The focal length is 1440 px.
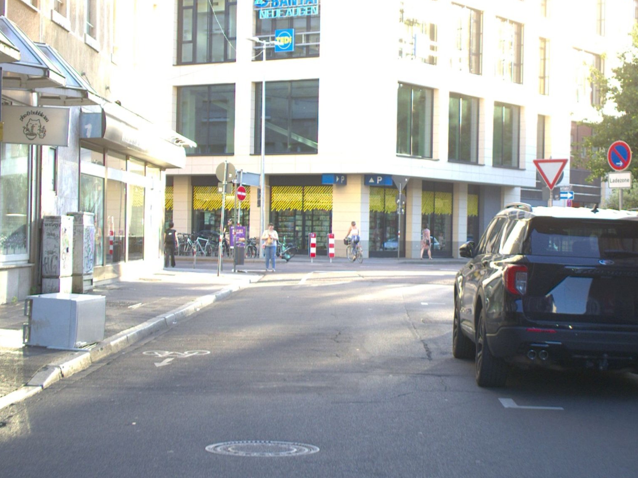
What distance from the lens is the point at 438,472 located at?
8.95m

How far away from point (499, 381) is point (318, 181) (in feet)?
177

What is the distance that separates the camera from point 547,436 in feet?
34.8

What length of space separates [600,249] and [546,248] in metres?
0.48

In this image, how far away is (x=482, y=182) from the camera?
74.0 m

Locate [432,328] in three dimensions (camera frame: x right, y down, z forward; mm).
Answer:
(1635, 1282, 20650)

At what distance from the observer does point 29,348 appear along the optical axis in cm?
1579

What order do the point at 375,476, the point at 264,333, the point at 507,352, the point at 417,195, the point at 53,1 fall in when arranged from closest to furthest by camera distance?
the point at 375,476, the point at 507,352, the point at 264,333, the point at 53,1, the point at 417,195

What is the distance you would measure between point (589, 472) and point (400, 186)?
2315 inches

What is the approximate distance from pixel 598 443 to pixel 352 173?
2158 inches

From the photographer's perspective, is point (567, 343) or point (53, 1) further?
point (53, 1)

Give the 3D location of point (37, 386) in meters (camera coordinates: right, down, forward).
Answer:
(-2.64, 1.38, 13.43)

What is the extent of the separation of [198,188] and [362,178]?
31.1 feet

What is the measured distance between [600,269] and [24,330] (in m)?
8.10

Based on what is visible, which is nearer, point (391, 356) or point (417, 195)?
point (391, 356)

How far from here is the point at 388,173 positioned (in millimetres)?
65015

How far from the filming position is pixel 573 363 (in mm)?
13636

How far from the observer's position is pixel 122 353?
1687 cm

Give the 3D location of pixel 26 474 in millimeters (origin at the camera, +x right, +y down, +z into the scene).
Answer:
(-1780, 1422, 8710)

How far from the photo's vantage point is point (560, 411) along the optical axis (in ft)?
39.6

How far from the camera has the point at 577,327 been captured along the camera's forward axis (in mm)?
12577

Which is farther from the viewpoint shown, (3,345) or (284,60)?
(284,60)

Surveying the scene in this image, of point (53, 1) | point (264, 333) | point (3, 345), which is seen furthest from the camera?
point (53, 1)
